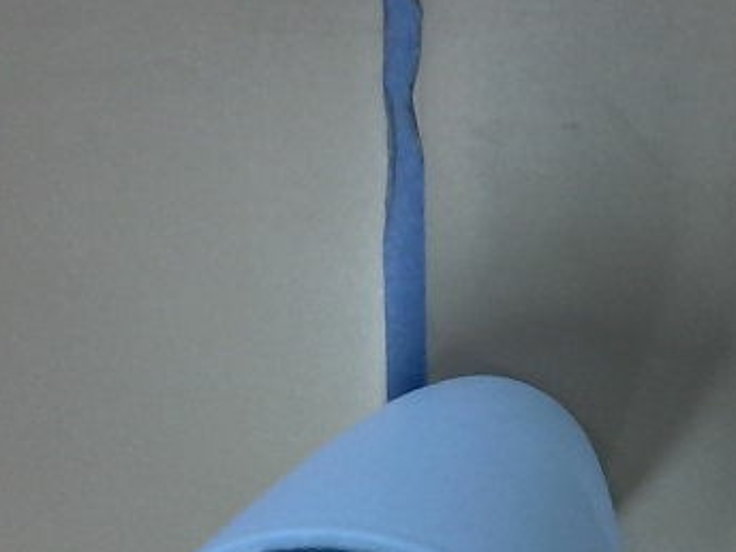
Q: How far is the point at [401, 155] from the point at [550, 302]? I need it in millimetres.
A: 48 millimetres.
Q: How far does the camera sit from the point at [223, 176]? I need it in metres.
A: 0.245 metres.
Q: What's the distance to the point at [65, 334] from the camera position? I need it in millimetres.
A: 270 millimetres.
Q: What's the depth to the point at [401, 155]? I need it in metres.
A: 0.230 metres.
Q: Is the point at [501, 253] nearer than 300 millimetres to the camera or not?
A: Yes.
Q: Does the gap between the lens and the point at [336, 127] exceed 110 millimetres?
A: Yes.
